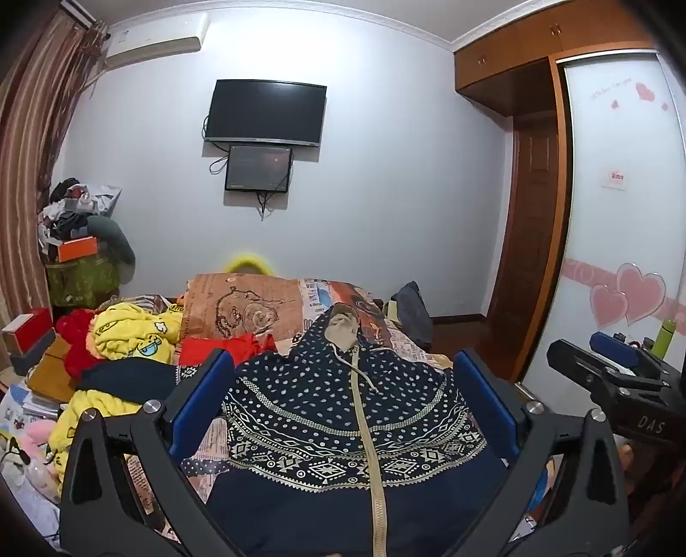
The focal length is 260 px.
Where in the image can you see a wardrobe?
(622, 214)

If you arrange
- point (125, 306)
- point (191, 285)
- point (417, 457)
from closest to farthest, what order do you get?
point (417, 457) → point (125, 306) → point (191, 285)

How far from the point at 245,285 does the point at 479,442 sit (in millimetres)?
790

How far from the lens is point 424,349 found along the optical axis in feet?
5.32

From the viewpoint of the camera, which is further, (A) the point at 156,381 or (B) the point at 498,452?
(A) the point at 156,381

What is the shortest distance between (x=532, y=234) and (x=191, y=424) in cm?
207.1

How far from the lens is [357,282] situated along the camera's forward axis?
1689 millimetres

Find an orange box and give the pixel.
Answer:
[77,249]

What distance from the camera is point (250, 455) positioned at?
0.28 metres

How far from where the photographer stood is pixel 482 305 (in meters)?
2.07

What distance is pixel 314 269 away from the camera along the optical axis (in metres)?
1.60

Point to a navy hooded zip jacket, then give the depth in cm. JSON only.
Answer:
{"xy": [339, 411], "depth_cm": 39.9}

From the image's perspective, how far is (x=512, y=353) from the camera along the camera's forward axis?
1613 millimetres

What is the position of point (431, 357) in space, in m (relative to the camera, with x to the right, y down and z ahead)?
(0.230, 0.207, 0.631)

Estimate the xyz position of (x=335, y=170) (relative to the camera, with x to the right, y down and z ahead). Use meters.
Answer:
(-0.039, -0.624, 1.439)

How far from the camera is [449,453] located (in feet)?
0.88

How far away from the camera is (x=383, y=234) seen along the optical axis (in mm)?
1633

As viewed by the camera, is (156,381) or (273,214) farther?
(273,214)

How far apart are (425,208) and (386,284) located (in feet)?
1.90

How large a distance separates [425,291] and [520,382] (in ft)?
3.15
